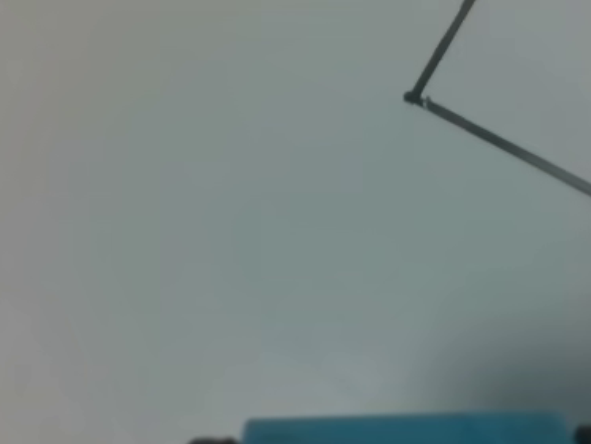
Can you tell how far the spot at pixel (460,164) is from the camera?
[A] 17.2 centimetres
[B] 33.9 centimetres
[C] 47.6 centimetres
[D] 24.1 centimetres
Answer: D
What's the z-distance of the spot at pixel (490,129) from the camera?
[A] 24.1 centimetres
[B] 11.4 centimetres
Answer: A
What's the camera depth reading for the spot at pixel (401,329)?
[A] 12.4 centimetres
[B] 23.4 centimetres
[C] 44.2 centimetres
Answer: B
If I'm looking through this camera, how far away is the spot at pixel (415,195)?
[A] 12.3 centimetres
[B] 24.2 centimetres
[C] 6.2 centimetres
Answer: B
Can you tell how far the spot at pixel (455,51) is from the camera?
[A] 24.7 centimetres
[B] 37.7 centimetres
Answer: A
The spot at pixel (297,78) is how far from the spot at pixel (455,51)?
[A] 6.6 centimetres
[B] 10.1 centimetres
[C] 4.3 centimetres
[D] 15.5 centimetres
Answer: C
